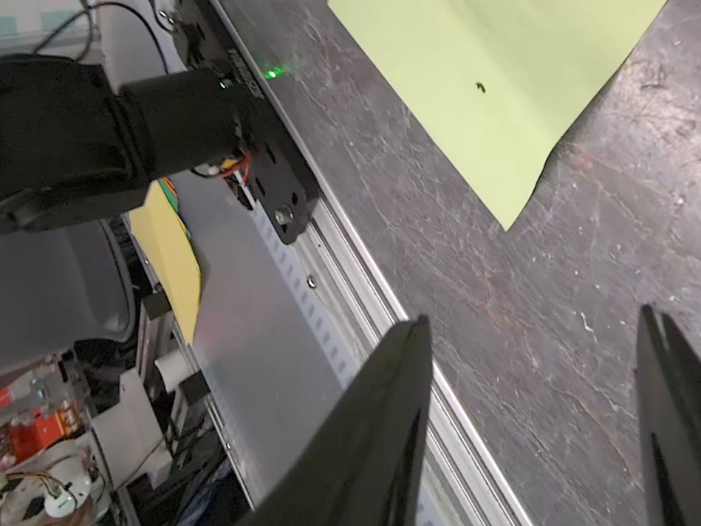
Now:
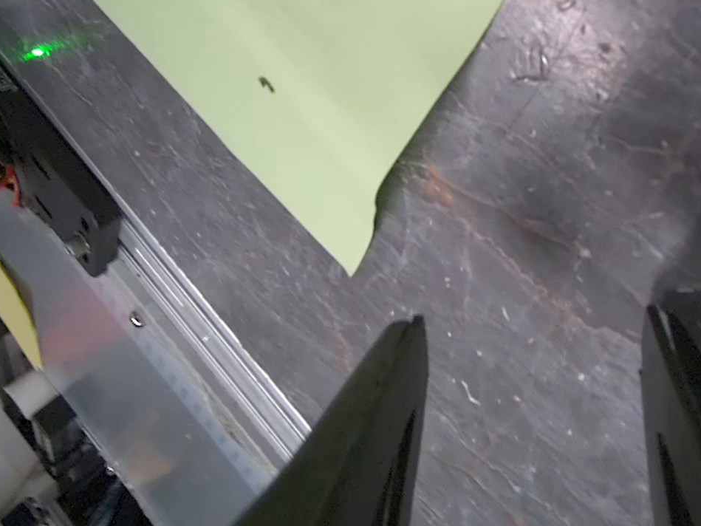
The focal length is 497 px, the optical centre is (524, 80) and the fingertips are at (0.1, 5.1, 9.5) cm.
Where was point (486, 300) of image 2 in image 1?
[607, 242]
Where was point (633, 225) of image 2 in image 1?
out of view
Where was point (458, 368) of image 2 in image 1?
[579, 301]
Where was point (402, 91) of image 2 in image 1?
[572, 91]
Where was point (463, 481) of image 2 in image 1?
[571, 407]
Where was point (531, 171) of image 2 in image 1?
[648, 146]
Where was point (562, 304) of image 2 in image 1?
[662, 241]
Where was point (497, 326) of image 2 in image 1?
[613, 262]
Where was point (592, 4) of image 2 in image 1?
[692, 42]
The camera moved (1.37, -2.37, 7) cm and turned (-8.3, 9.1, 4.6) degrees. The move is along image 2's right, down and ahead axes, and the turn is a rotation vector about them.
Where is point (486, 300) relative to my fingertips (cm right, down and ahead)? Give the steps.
Same point in image 1: (607, 242)
Lens distortion: small
Corrected for the turn = (607, 242) rotated by (8.3, -9.1, -4.6) degrees = (535, 160)
Parallax in y = 160 - 300 = -140 px
Pixels from centre = 160 - 80 = 80 px
Depth = (focal length · move down - pixels from centre · move ahead) / parallax = (497 · (-2.37) - 80 · 7) / (-140) = (-1177.89 - 560) / (-140) = -1737.89 / (-140) = 12.4 cm
Right of the camera ≈ -0.9 cm
Down from the camera ≈ 5.1 cm
From the fingertips = (right, down, depth) - fingertips = (-0.9, 5.1, 12.4) - (0.1, 5.1, 9.5) = (-1.0, 0.0, 2.9) cm
If I closed now, would that point be between the fingertips? no
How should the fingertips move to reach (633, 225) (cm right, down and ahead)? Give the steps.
Same point in image 1: out of view, so can't triangulate
Depth by eye ≈ 9.4 cm
Right of the camera ≈ 2.1 cm
Down from the camera ≈ 2.6 cm
From the fingertips = (right, down, depth) - fingertips = (2.1, 2.6, 9.4) - (0.1, 5.1, 9.5) = (2.0, -2.5, -0.1) cm
If I closed now, would that point be between the fingertips? no
